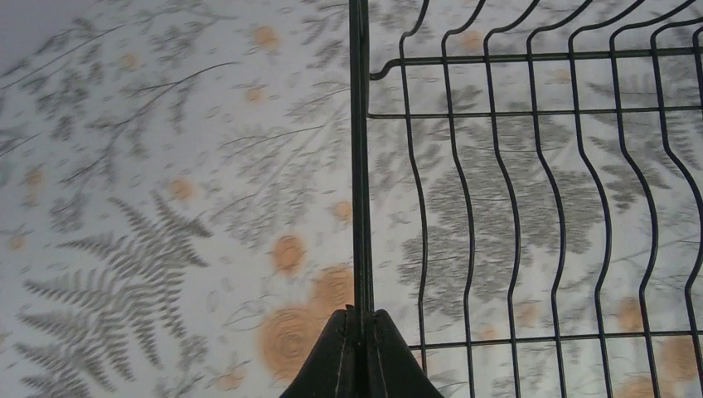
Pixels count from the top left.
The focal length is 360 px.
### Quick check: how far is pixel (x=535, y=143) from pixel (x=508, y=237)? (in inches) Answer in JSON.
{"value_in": 2.6}

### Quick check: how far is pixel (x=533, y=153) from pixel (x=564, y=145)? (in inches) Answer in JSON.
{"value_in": 0.9}

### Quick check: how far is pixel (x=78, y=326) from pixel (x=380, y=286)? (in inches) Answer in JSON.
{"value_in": 7.5}

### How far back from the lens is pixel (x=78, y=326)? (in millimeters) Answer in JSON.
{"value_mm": 221}

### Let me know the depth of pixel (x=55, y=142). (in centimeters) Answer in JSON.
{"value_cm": 23.3}

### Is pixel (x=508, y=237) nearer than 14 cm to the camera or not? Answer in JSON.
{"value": false}

